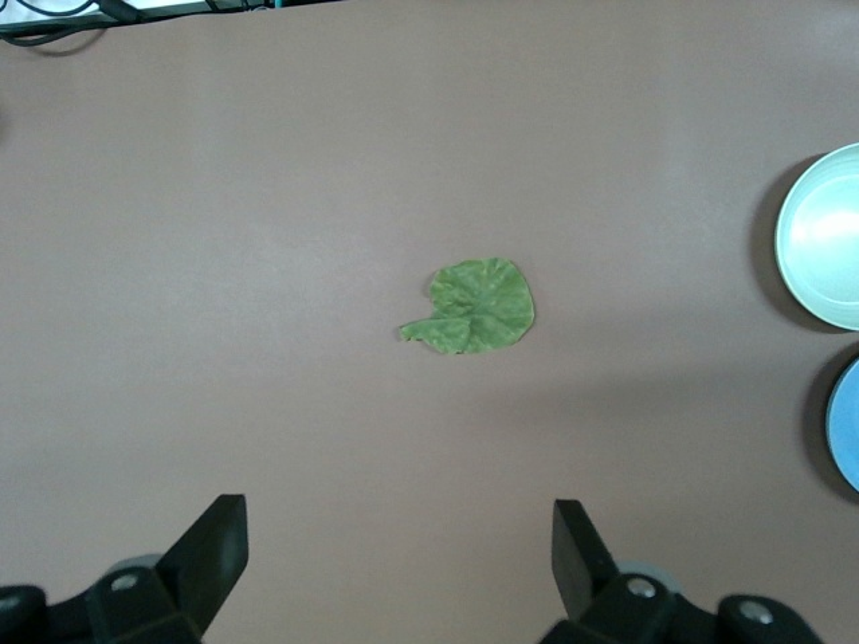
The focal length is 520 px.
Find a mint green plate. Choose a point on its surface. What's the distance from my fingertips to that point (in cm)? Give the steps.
Where the fingertips would meet: pixel (401, 524), depth: about 16.4 cm
Mint green plate: pixel (819, 218), depth: about 55.6 cm
Forward = object depth - fingertip depth = 55.6 - 16.4 = 39.2 cm
Right of the fingertips: about 42.7 cm
Down from the fingertips: about -18.1 cm
Distance = sqrt(forward^2 + right^2 + down^2) = sqrt(39.2^2 + 42.7^2 + (-18.1)^2) = 60.7 cm
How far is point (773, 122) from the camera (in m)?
0.563
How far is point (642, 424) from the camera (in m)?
0.577
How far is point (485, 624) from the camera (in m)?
0.589
